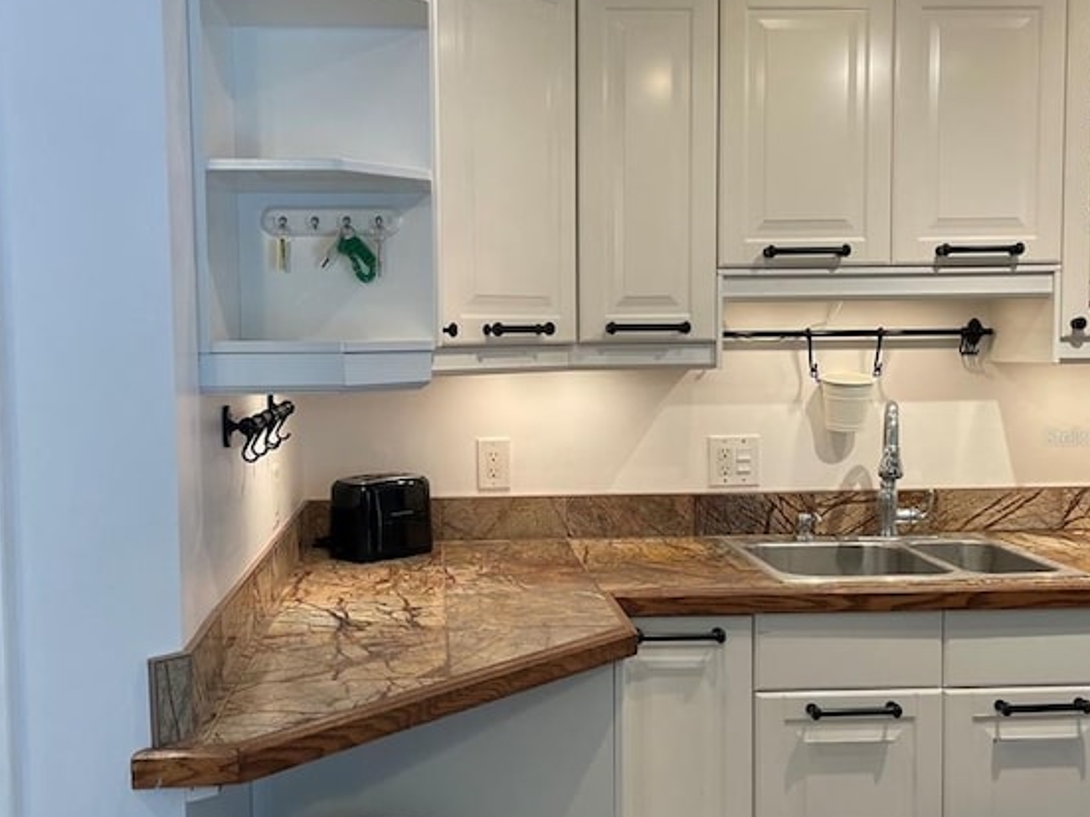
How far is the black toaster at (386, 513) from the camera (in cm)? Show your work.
Edge pixels: (328, 518), (432, 518)
Actual span ≈ 23.8 cm
Span in pixels = 432 - 328 = 104 px
Focal length ≈ 1100 px
Distance from the camera = focal length · actual span / span in pixels = 1100 · 23.8 / 104 = 251.7 cm
